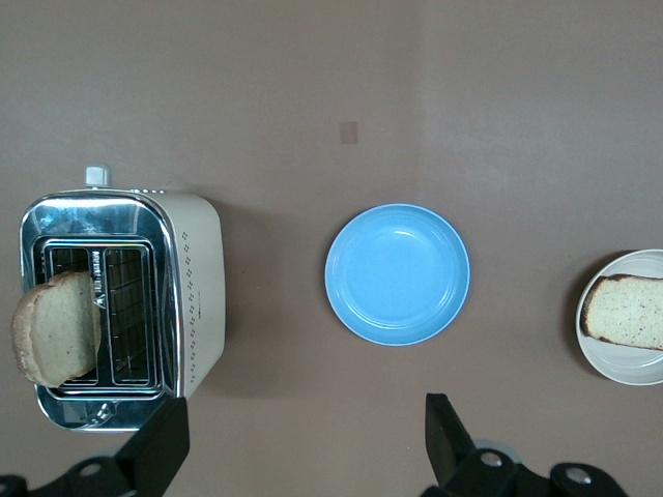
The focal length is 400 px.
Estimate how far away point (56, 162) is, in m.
0.550
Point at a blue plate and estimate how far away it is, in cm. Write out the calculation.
Position in the image: (397, 269)
Edge pixels: (325, 274), (469, 274)
Span in the image = 469 - 325 = 144 px
True span: about 19.9 cm
Depth = focal length * true span / span in the image = 400 * 19.9 / 144 = 55.3 cm
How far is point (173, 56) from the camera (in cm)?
53.2
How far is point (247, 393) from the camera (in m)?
0.596
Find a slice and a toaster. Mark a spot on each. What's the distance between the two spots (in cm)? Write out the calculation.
Slice: at (56, 330), depth: about 37.1 cm
Toaster: at (148, 245), depth: about 38.4 cm
Offset in the image plane: about 11.3 cm
Depth offset = 38.4 - 37.1 = 1.3 cm
Straight-line distance = sqrt(offset in the image plane^2 + depth offset^2) = sqrt(11.3^2 + 1.3^2) = 11.4 cm
